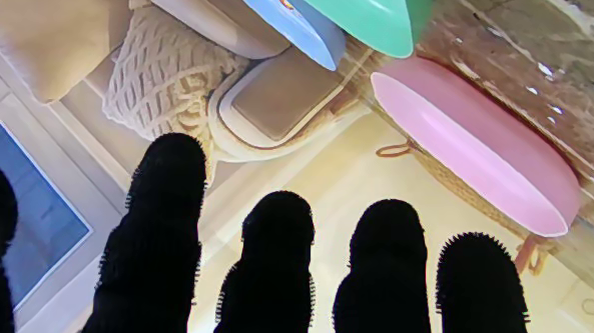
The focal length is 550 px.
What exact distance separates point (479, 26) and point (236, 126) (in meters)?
0.453

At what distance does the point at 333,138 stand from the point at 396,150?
0.074 meters

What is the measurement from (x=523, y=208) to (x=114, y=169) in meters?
0.462

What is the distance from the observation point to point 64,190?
2.122ft

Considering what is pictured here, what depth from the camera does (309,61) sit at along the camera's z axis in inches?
26.85

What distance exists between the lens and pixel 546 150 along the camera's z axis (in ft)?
0.933

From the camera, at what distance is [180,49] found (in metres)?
0.696

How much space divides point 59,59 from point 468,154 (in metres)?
0.566

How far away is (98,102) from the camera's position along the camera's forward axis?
68.2 centimetres

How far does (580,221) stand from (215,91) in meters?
0.431

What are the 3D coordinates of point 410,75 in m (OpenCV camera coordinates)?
(0.057, -0.049, 0.299)

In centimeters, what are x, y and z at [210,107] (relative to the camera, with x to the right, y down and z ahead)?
(-10.9, -7.5, 67.7)

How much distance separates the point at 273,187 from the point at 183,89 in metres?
0.168

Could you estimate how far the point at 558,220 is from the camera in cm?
30.6

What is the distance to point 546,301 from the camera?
61.6 cm

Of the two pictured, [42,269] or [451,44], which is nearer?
[451,44]

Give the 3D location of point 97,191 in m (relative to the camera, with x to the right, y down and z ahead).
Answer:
(-0.244, 0.031, 0.642)

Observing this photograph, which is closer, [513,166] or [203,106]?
[513,166]

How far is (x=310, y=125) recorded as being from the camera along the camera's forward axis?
66.2cm

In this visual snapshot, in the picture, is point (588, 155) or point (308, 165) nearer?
point (588, 155)

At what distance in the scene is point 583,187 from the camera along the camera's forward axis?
1.015 ft
